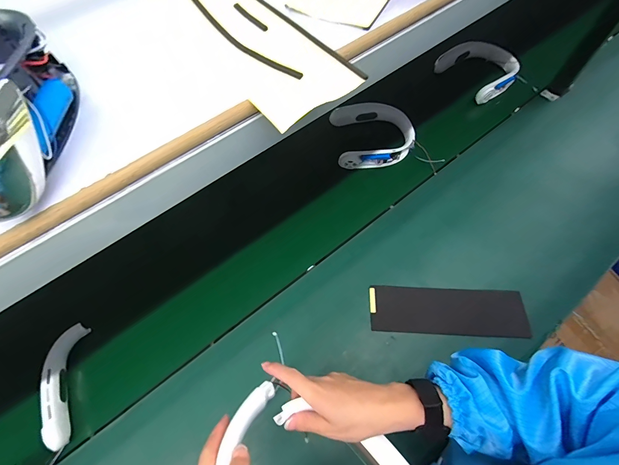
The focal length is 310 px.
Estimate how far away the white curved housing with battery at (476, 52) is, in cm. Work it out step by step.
Endpoints: (451, 48), (507, 89)
Actual size ≈ 20.7 cm
Size in the image = √((507 − 451)² + (89 − 48)²) = 69 px
Distance = focal length × actual size ÷ size in the image = 310 × 20.7 ÷ 69 = 93.0 cm
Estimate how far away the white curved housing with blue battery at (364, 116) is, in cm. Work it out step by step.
Endpoints: (329, 122), (411, 122)
Actual size ≈ 21.5 cm
Size in the image = 411 − 329 = 82 px
Distance = focal length × actual size ÷ size in the image = 310 × 21.5 ÷ 82 = 81.3 cm
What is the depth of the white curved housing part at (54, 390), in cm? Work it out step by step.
Endpoints: (78, 323), (52, 452)
Actual size ≈ 23.7 cm
Size in the image = √((78 − 52)² + (452 − 323)²) = 132 px
Distance = focal length × actual size ÷ size in the image = 310 × 23.7 ÷ 132 = 55.7 cm
